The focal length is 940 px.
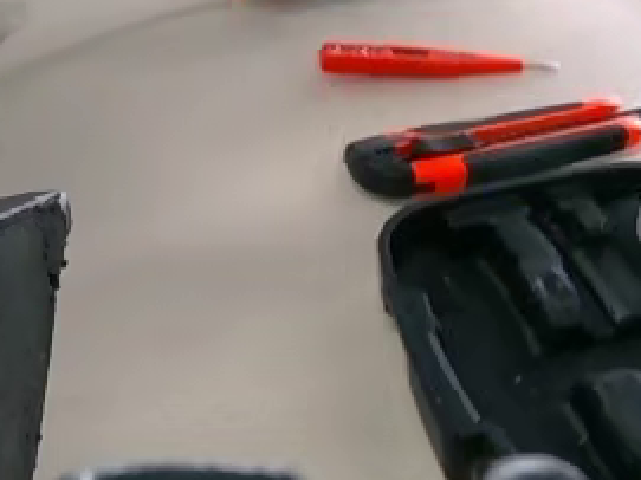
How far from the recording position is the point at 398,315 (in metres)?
0.322

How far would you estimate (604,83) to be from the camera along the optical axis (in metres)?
0.456

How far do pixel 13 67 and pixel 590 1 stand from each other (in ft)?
1.056

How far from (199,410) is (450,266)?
107 millimetres

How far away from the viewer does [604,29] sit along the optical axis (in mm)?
496

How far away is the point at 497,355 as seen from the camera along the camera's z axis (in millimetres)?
315

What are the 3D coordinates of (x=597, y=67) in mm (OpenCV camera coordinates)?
(140, -87, 468)

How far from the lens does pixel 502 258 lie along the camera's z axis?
1.136 ft

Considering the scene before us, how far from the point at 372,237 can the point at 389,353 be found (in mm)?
63

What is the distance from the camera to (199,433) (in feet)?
1.000

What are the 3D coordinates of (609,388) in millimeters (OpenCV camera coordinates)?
(90, 46, 294)

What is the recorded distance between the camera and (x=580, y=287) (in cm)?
32.9

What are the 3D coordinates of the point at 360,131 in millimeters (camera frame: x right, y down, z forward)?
(19, -51, 434)

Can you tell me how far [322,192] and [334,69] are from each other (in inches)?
3.57

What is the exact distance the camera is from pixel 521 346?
32.0cm

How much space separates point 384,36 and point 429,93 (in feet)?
0.204

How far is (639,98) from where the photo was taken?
1.452ft
